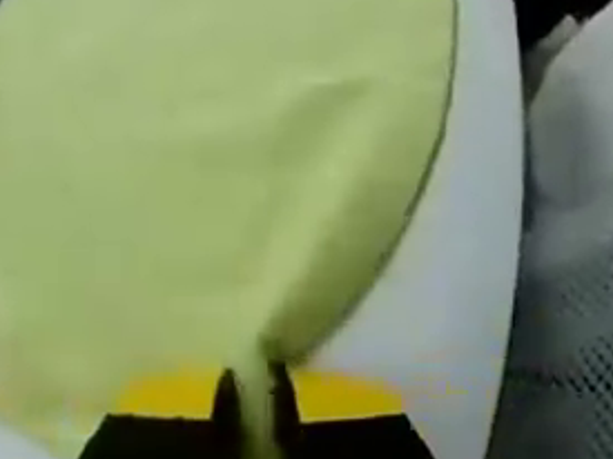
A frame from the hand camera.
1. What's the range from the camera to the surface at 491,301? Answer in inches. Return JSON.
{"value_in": 5.4}
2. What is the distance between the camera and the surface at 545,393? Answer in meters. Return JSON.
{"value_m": 0.129}
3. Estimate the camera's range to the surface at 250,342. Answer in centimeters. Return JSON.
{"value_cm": 12.7}
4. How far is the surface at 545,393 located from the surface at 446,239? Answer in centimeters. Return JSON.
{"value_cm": 6.0}
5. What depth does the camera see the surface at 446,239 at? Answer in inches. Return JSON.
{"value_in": 5.8}
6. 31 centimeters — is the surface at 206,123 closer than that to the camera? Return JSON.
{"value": true}
